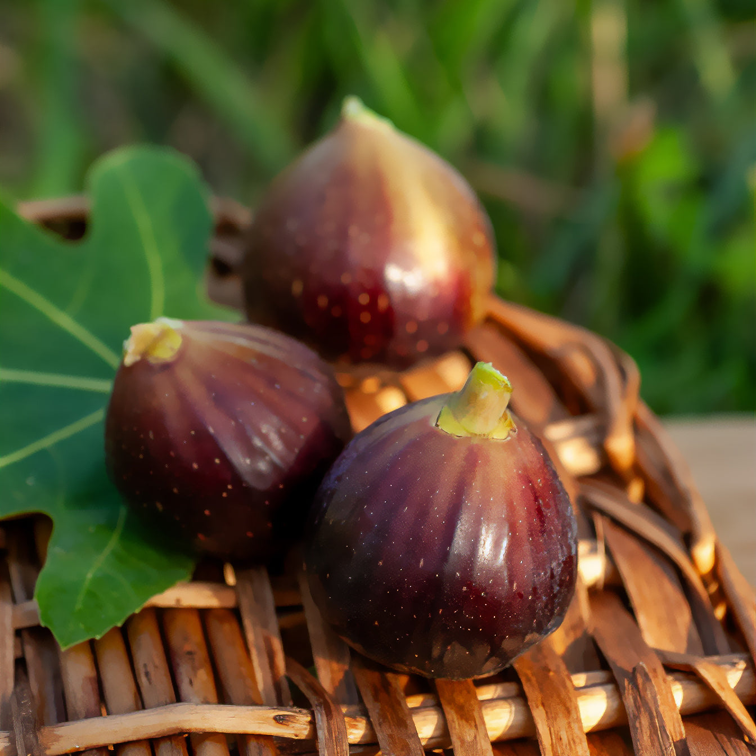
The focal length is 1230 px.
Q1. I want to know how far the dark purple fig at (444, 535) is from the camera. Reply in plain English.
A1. Roughly 22 cm.

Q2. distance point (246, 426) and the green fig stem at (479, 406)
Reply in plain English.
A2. I'd say 5 cm.

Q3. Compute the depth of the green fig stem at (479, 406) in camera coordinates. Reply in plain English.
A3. 22 cm or so.

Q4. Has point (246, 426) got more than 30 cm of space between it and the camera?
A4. Nope

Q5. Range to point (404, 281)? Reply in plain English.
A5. About 28 cm.

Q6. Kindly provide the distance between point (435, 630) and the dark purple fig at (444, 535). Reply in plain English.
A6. They're about 2 cm apart.

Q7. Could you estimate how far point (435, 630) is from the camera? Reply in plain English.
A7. I'd say 22 cm.

